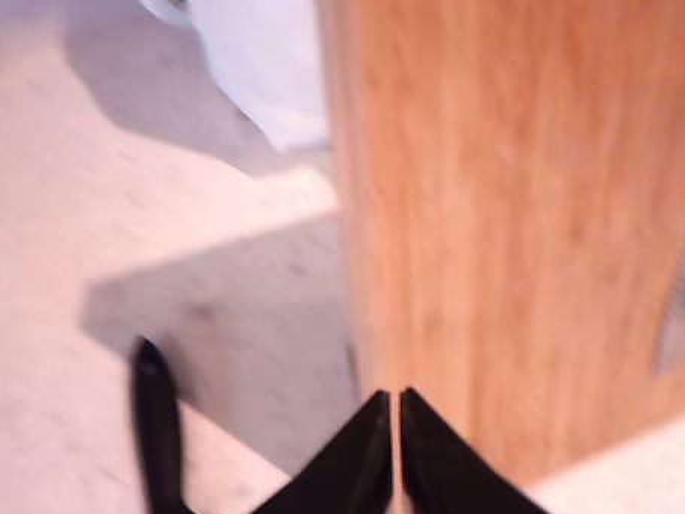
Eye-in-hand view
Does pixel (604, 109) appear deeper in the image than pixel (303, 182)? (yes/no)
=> No.
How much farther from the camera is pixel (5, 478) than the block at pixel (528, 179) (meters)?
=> 0.128
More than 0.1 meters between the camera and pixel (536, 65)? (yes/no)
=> Yes.
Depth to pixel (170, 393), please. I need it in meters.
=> 0.366
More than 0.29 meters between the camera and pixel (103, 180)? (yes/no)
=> Yes.
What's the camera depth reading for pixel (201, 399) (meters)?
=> 0.371
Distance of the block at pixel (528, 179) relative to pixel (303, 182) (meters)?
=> 0.255
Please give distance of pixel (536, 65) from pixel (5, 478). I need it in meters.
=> 0.315
